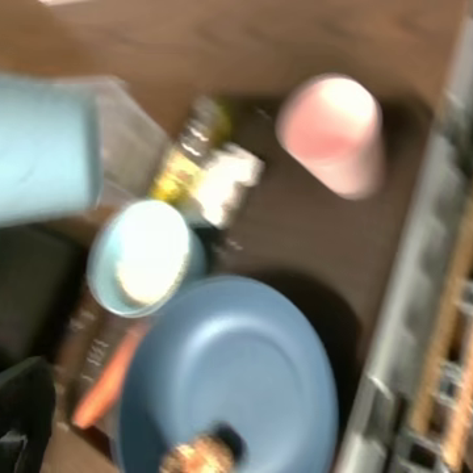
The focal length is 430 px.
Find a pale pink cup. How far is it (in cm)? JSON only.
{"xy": [329, 118], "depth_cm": 36.4}
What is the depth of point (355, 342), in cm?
34.8
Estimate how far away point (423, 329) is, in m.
0.290
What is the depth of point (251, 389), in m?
0.372
